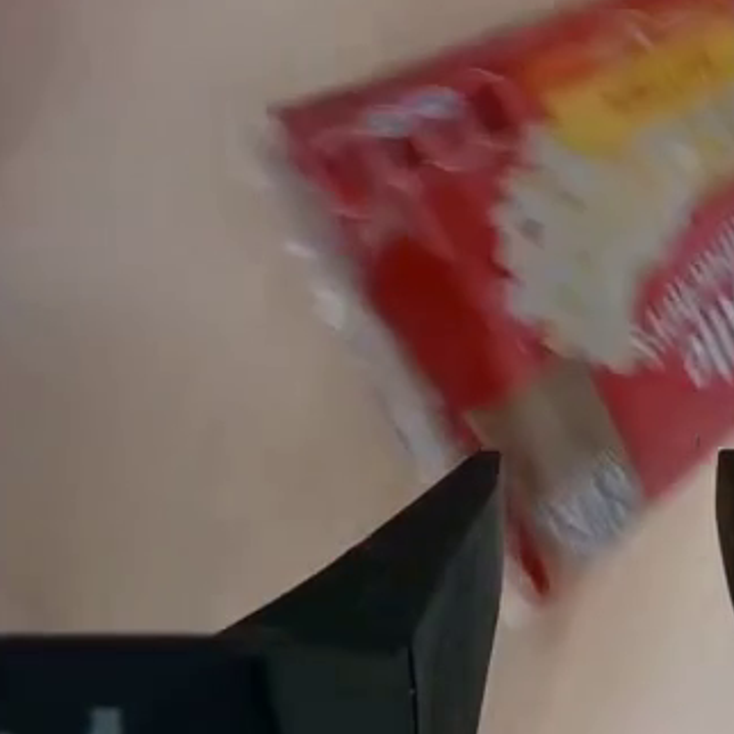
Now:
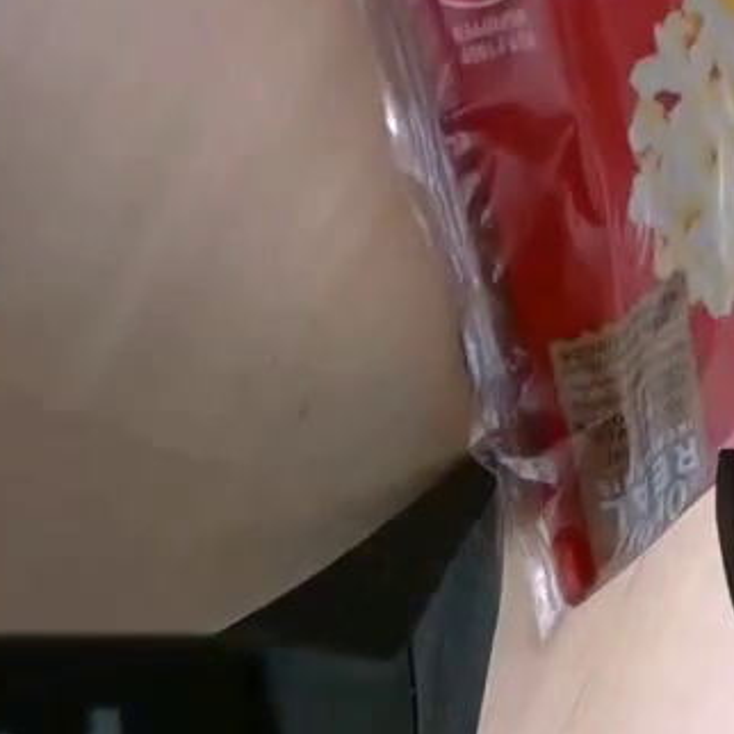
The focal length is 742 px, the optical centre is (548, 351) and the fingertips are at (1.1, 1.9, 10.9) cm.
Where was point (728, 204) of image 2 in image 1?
[609, 286]
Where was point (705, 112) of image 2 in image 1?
[568, 228]
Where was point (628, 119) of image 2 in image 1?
[496, 252]
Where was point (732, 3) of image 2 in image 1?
[573, 144]
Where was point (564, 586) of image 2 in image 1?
[528, 593]
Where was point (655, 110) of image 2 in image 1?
[518, 239]
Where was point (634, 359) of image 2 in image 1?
[542, 414]
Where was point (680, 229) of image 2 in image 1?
[566, 315]
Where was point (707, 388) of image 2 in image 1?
[624, 426]
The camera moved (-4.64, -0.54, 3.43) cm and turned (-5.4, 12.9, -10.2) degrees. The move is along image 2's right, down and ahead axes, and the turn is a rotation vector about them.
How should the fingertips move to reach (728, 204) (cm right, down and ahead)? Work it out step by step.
Match in image 1: (609, 286)
Lens distortion: small
Without the rotation = (609, 286) rotated by (5.4, -12.9, 10.2) degrees = (459, 211)
Parallax in x = 459 - 728 = -269 px
Pixels from centre = 459 - 548 = -89 px
Depth = (focal length * move right - pixels from centre * move ahead) / parallax = (742 * (-4.64) - (-89) * 3.43) / (-269) = (-3442.88 - (-305.27)) / (-269) = -3137.61 / (-269) = 11.7 cm
Right of the camera = (x - centre x) * depth / focal length = (728 - 548) * 11.7 / 742 = 2.8 cm
Down from the camera = (y - centre y) * depth / focal length = (204 - 351) * 11.7 / 742 = -2.3 cm
From the fingertips = (right, down, depth) - fingertips = (2.8, -2.3, 11.7) - (1.1, 1.9, 10.9) = (1.7, -4.2, 0.8) cm
Would the fingertips close on that exact spot? no
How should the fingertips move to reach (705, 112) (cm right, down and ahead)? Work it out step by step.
Match in image 1: (568, 228)
Lens distortion: small
Without the rotation = (568, 228) rotated by (5.4, -12.9, 10.2) degrees = (427, 143)
Parallax in x = 427 - 705 = -278 px
Pixels from centre = 427 - 548 = -121 px
Depth = (focal length * move right - pixels from centre * move ahead) / parallax = (742 * (-4.64) - (-121) * 3.43) / (-278) = (-3442.88 - (-415.03)) / (-278) = -3027.85 / (-278) = 10.9 cm
Right of the camera = (x - centre x) * depth / focal length = (705 - 548) * 10.9 / 742 = 2.3 cm
Down from the camera = (y - centre y) * depth / focal length = (112 - 351) * 10.9 / 742 = -3.5 cm
From the fingertips = (right, down, depth) - fingertips = (2.3, -3.5, 10.9) - (1.1, 1.9, 10.9) = (1.2, -5.4, 0.0) cm
Would the fingertips close on that exact spot? no
